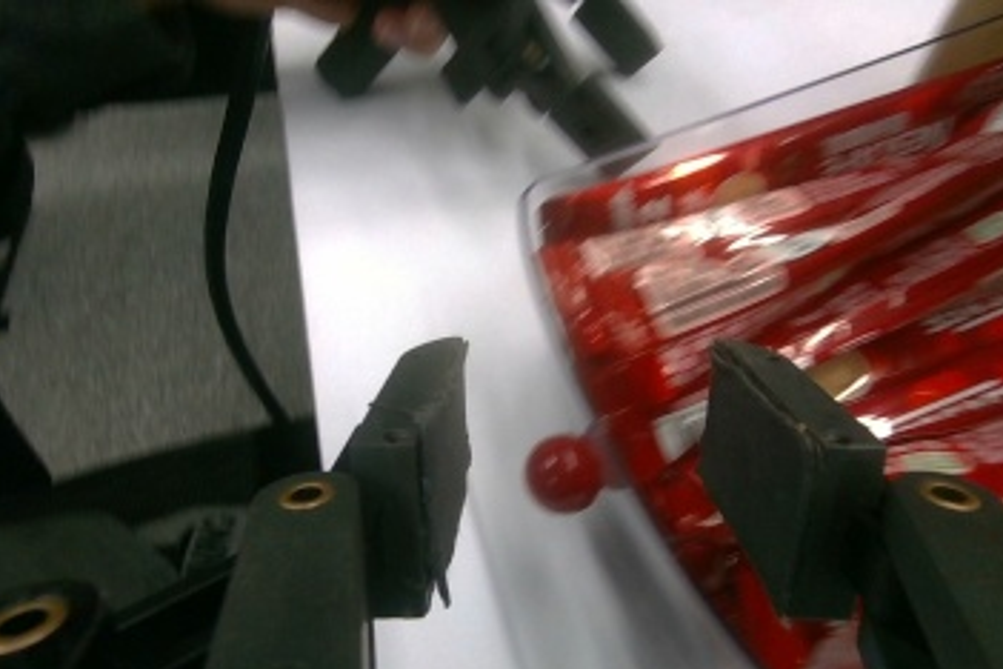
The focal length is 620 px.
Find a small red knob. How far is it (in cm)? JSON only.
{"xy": [564, 473], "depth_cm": 13.0}
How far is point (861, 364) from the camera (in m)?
0.135
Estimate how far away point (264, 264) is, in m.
1.063
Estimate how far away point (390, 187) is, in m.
0.244
